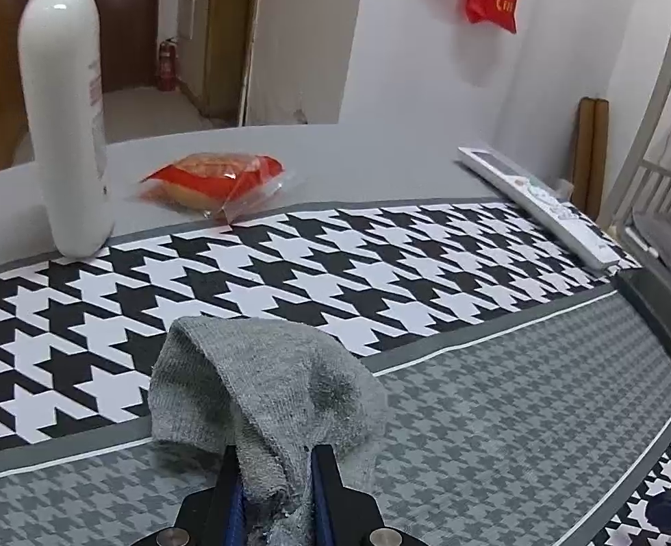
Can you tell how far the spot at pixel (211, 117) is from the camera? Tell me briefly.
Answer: The camera sees the spot at pixel (211, 117) at a depth of 257.3 centimetres.
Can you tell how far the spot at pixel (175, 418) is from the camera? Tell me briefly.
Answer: The camera sees the spot at pixel (175, 418) at a depth of 12.4 centimetres.
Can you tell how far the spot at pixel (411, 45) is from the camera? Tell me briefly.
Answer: The camera sees the spot at pixel (411, 45) at a depth of 121.1 centimetres.
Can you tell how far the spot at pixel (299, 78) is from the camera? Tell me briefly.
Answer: The camera sees the spot at pixel (299, 78) at a depth of 145.0 centimetres.
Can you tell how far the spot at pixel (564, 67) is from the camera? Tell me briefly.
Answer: The camera sees the spot at pixel (564, 67) at a depth of 155.6 centimetres.
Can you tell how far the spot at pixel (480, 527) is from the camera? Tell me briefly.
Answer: The camera sees the spot at pixel (480, 527) at a depth of 12.9 centimetres.
